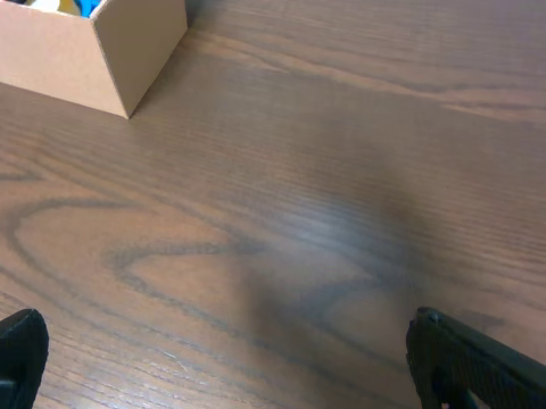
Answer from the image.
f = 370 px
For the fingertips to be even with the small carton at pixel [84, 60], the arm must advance 23 centimeters.
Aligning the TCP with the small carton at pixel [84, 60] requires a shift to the left.
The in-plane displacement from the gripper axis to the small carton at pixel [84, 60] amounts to 11 centimeters left and 5 centimeters up.
